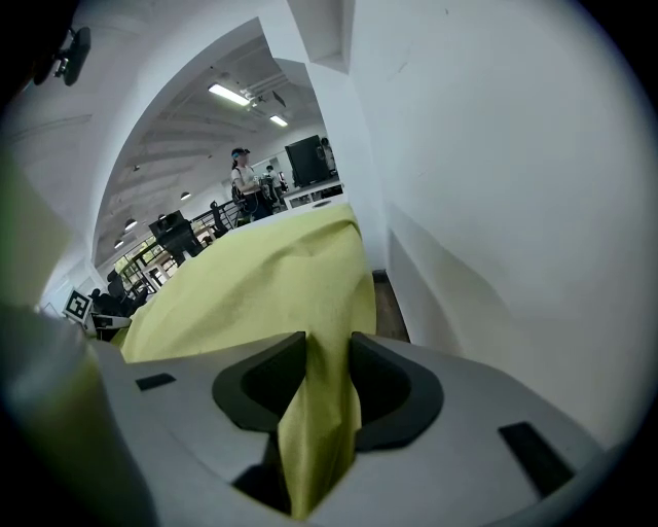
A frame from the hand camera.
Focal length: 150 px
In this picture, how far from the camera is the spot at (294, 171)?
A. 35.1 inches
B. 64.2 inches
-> B.
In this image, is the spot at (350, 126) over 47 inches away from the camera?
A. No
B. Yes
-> A.
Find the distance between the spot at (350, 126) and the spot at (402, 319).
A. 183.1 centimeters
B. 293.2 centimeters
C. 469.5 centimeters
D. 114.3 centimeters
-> D.
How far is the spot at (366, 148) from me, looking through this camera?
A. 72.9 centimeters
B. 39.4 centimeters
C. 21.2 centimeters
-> A.
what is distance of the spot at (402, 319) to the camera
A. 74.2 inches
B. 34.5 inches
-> B.
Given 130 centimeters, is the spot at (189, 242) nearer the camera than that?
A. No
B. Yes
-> A.
